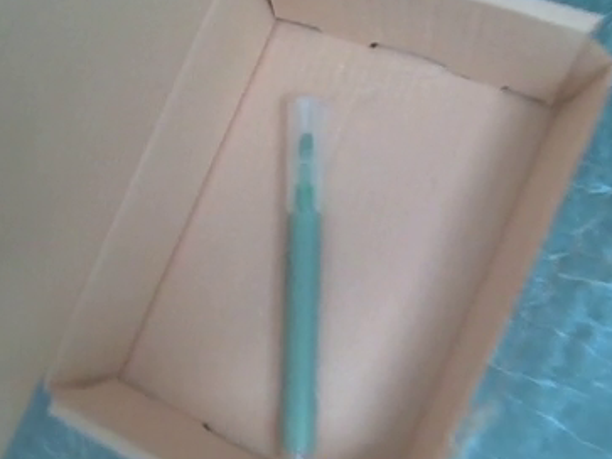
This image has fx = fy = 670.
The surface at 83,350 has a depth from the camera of 19.8 cm.
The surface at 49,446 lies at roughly 22.9 cm from the camera.
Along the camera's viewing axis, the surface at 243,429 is 21.9 cm out.
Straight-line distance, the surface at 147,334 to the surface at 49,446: 5.5 cm.
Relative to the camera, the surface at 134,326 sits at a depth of 22.7 cm.
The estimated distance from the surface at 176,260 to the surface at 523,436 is 12.6 cm.
